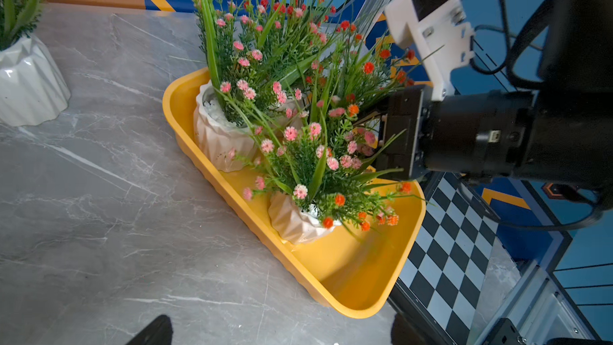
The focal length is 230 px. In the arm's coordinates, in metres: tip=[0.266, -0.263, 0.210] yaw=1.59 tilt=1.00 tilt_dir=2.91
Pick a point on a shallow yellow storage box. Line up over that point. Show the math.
Shallow yellow storage box: at (347, 271)
Where the gripper would land: (221, 324)
Offset right in the picture ≈ 0.174 m
Offset up in the picture ≈ 0.066 m
Picture right, in the arm's axes = (cos(yaw), sin(yaw)) = (cos(1.59), sin(1.59)) = (-0.019, 1.000)
Picture up, in the arm's axes = (-sin(yaw), cos(yaw)) = (-1.000, -0.019)
Move = offset right * picture right + offset up * picture up = 0.174 * (-0.019, 1.000) + 0.066 * (-1.000, -0.019) = (-0.069, 0.173) m
Target = tip + move = (0.266, -0.263) + (-0.069, 0.173) = (0.197, -0.090) m
Length of the move = sqrt((-0.069)^2 + 0.173^2) = 0.186 m
Lined up already (within 0.02 m)? 0.186 >= 0.02, so no
